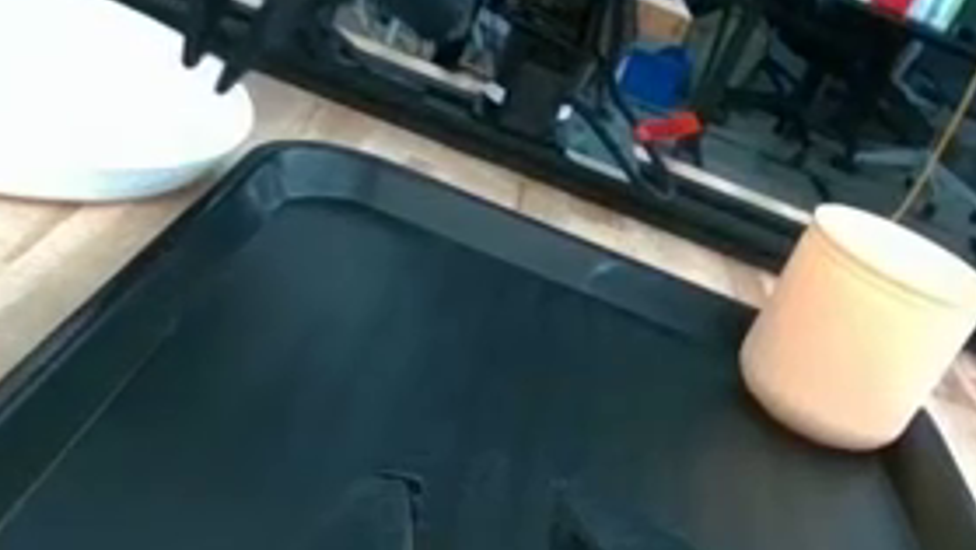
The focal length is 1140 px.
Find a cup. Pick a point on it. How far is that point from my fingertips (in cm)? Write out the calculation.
Where the fingertips would meet: pixel (509, 547), depth ~ 10.9 cm
Cup: pixel (872, 313), depth ~ 49.4 cm
Forward = object depth - fingertip depth = 49.4 - 10.9 = 38.5 cm
Right of the fingertips ~ 19.6 cm
Down from the fingertips ~ -3.6 cm
Total distance = sqrt(forward**2 + right**2 + down**2) = sqrt(38.5**2 + 19.6**2 + (-3.6)**2) = 43.4 cm
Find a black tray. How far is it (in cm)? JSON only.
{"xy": [351, 331], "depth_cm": 46.3}
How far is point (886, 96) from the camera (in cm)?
324.8
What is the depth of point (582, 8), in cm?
68.5
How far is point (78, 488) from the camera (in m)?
0.327
